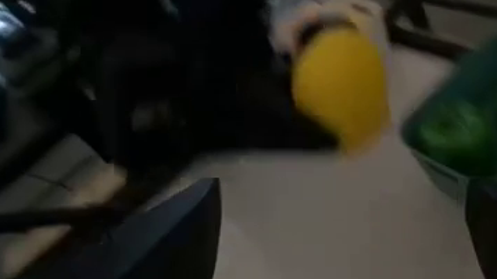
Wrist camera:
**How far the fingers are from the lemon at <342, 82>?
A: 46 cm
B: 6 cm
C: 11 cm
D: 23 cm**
C

